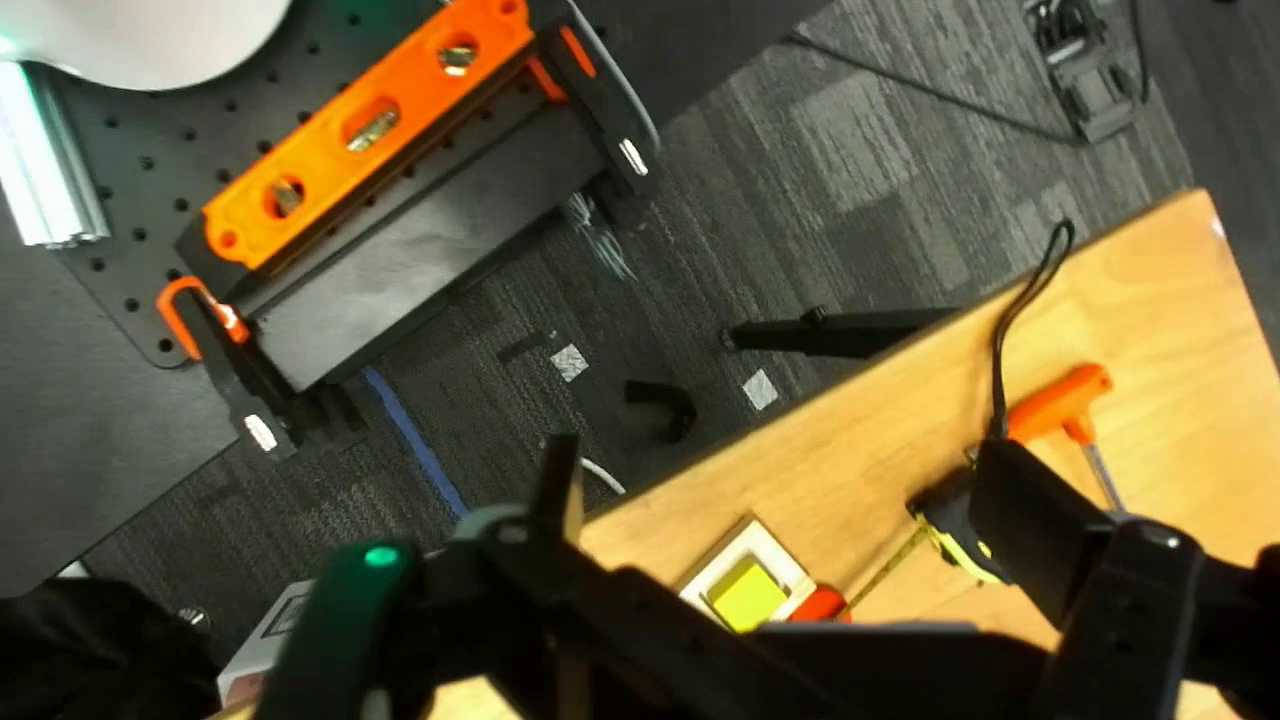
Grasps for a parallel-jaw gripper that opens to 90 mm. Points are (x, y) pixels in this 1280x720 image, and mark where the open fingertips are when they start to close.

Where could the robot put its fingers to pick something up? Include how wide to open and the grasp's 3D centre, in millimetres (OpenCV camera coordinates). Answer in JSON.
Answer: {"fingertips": [[1027, 458], [1105, 347]], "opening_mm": 80, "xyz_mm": [247, 23, 429]}

